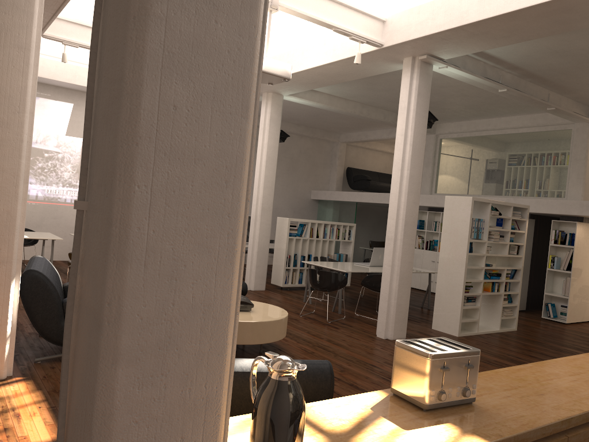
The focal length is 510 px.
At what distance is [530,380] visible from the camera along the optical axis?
3290 mm

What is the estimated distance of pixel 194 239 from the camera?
58.7 inches

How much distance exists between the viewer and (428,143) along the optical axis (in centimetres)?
1667

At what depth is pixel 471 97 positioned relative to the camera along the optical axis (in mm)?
12672

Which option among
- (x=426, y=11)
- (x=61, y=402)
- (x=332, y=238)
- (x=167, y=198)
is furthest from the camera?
(x=332, y=238)

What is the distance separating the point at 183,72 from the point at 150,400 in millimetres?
934

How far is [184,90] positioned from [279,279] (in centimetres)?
1206

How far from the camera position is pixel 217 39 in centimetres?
149

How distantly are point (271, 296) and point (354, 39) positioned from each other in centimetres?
642

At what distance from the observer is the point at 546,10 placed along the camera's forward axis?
21.6 ft

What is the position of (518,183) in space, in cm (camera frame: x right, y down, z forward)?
(624, -103, 1422)

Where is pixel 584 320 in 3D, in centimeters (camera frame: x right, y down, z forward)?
(728, 249, 1280)

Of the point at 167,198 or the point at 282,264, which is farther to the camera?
the point at 282,264

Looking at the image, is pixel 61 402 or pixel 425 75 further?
pixel 425 75

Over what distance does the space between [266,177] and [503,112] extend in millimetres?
6778

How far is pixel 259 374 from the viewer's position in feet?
10.5

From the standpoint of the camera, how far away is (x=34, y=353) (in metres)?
6.45

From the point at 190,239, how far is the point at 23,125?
15.8 feet

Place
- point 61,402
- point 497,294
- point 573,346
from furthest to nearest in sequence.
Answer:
point 497,294, point 573,346, point 61,402

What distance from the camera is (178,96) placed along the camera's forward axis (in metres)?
1.43

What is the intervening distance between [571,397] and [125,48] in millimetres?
3046

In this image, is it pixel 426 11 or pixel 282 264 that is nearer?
pixel 426 11

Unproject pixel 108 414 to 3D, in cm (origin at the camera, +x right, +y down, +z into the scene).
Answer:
(-51, 53, 139)
